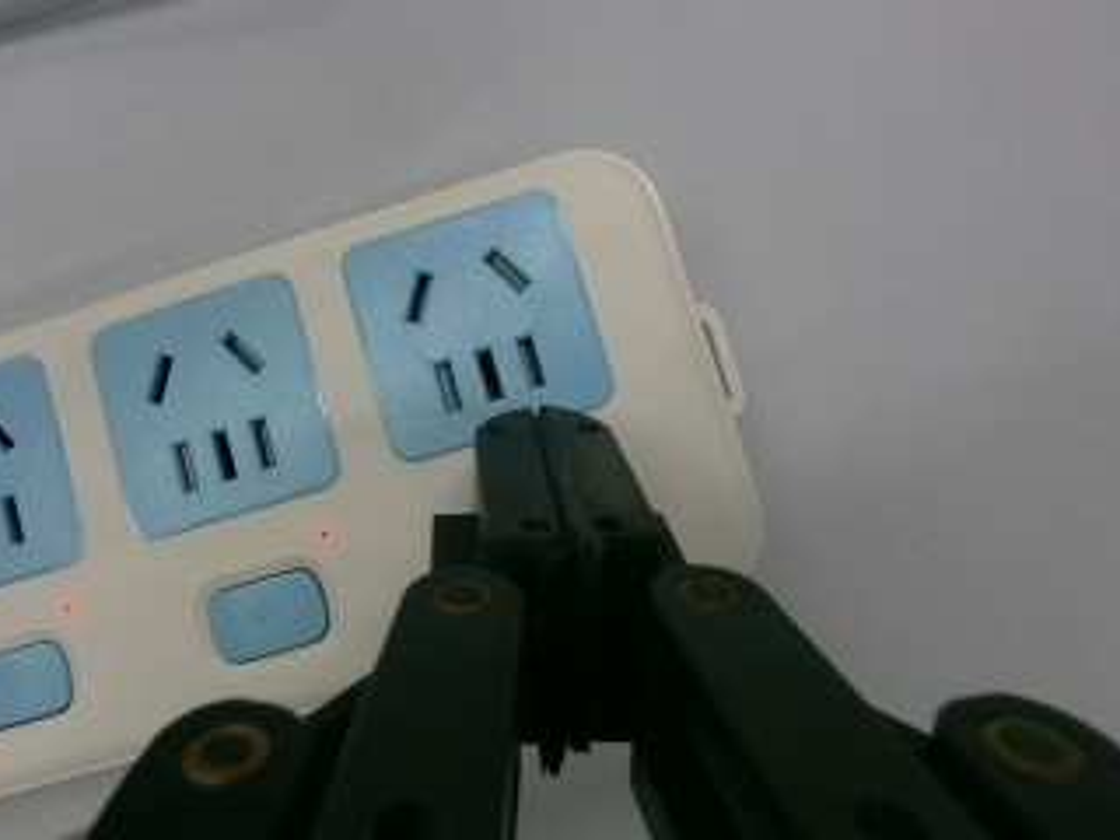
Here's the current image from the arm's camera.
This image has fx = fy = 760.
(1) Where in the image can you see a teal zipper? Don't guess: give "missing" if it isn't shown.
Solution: missing
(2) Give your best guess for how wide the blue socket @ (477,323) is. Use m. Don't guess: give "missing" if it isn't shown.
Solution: 0.034
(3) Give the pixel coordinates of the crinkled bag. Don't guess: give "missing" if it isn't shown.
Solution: missing
